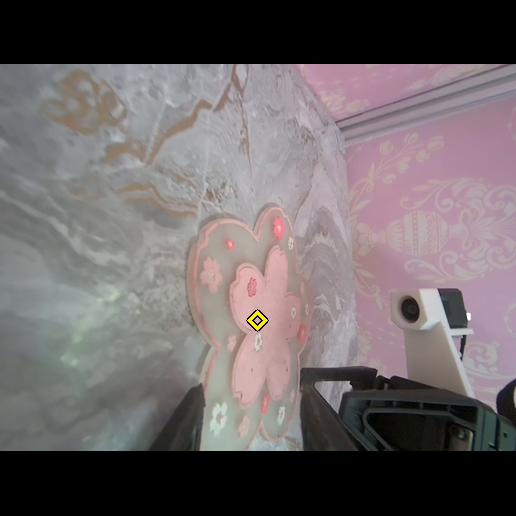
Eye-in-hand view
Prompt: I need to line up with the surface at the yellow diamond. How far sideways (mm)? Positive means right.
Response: 5

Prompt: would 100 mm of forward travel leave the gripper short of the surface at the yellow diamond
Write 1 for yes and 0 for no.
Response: 0

